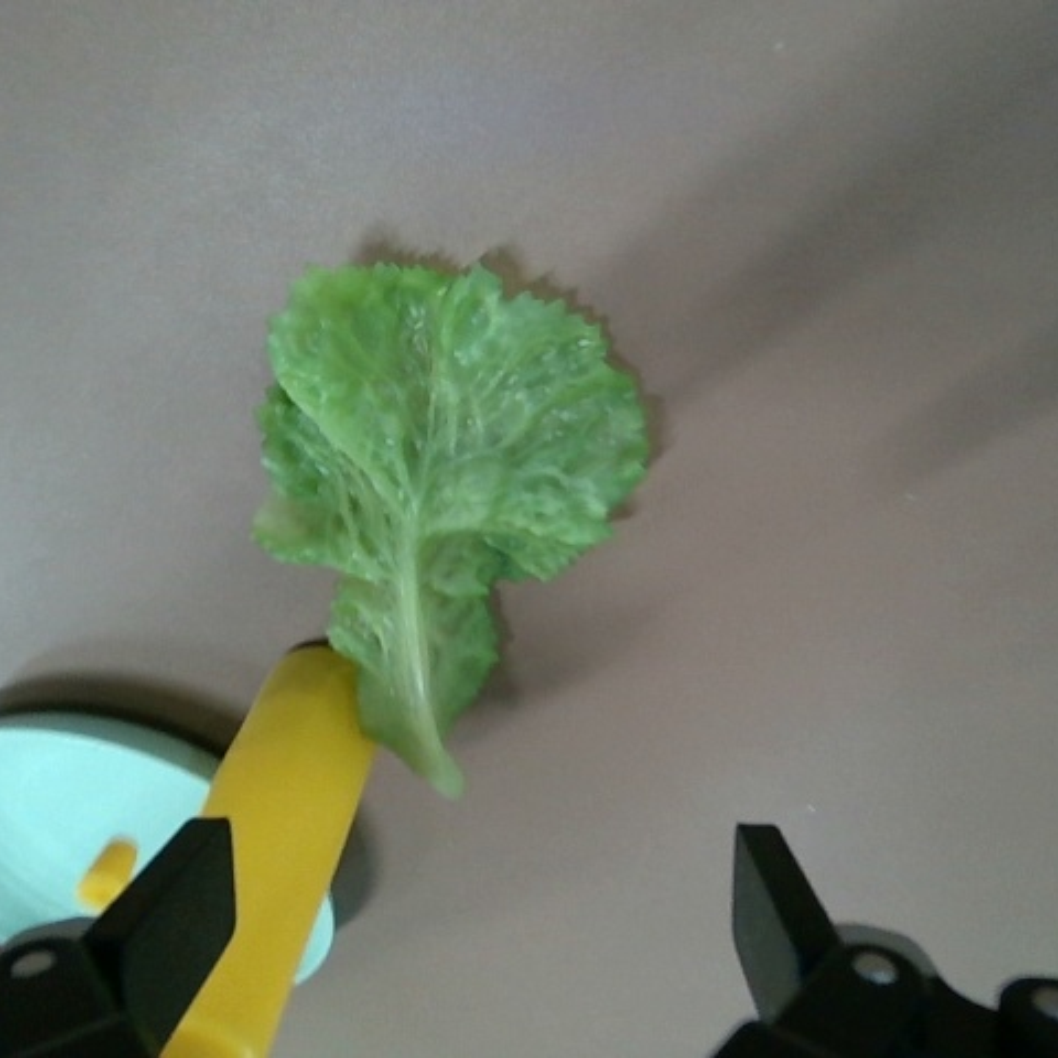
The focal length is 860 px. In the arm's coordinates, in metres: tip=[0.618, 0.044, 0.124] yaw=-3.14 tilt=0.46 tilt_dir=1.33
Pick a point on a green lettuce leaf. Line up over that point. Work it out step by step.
Green lettuce leaf: pixel (457, 446)
Spot straight below the gripper: (552, 534)
Error right in the picture ~ -0.028 m
Error up in the picture ~ 0.026 m
Picture right, in the arm's axes = (cos(yaw), sin(yaw)) = (cos(-3.14), sin(-3.14)) = (-1.000, -0.002)
Picture up, in the arm's axes = (-sin(yaw), cos(yaw)) = (0.002, -1.000)
Move = error right * picture right + error up * picture up = -0.028 * (-1.000, -0.002) + 0.026 * (0.002, -1.000) = (0.028, -0.026) m
Goal = tip + move = (0.618, 0.044) + (0.028, -0.026) = (0.646, 0.018) m
Distance to move = sqrt(0.028**2 + (-0.026)**2) = 0.038 m
Lined up before the move (within 0.02 m)? 0.038 >= 0.02, so no
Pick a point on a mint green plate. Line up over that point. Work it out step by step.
Mint green plate: pixel (5, 810)
Spot straight below the gripper: (552, 534)
Error right in the picture ~ -0.256 m
Error up in the picture ~ -0.180 m
Picture right, in the arm's axes = (cos(yaw), sin(yaw)) = (cos(-3.14), sin(-3.14)) = (-1.000, -0.002)
Picture up, in the arm's axes = (-sin(yaw), cos(yaw)) = (0.002, -1.000)
Move = error right * picture right + error up * picture up = -0.256 * (-1.000, -0.002) + (-0.180) * (0.002, -1.000) = (0.256, 0.181) m
Goal = tip + move = (0.618, 0.044) + (0.256, 0.181) = (0.874, 0.225) m
Distance to move = sqrt(0.256**2 + 0.181**2) = 0.314 m
Lined up before the move (within 0.02 m)? 0.314 >= 0.02, so no
